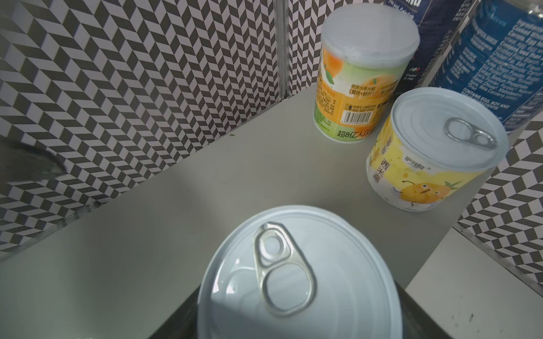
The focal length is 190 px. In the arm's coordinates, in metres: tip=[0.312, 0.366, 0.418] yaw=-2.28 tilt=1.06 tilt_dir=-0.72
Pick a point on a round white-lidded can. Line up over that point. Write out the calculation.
Round white-lidded can: at (298, 278)
Going straight down, the gripper lands at: (290, 288)
Gap right in the picture ≈ 0.003 m
Gap up in the picture ≈ 0.001 m
Picture right, in the arm's axes = (cos(yaw), sin(yaw)) = (cos(-2.28), sin(-2.28)) = (-0.651, -0.759)
Picture up, in the arm's axes = (-sin(yaw), cos(yaw)) = (0.759, -0.651)
Move = gap right · picture right + gap up · picture up = 0.003 · (-0.651, -0.759) + 0.001 · (0.759, -0.651) = (-0.001, -0.003) m
Goal = tip + move = (0.312, 0.366) + (-0.001, -0.003) = (0.311, 0.363) m
Distance to move = √((-0.001)² + (-0.003)²) = 0.003 m
Lined up before the move (within 0.02 m)? 0.003 < 0.02, so yes
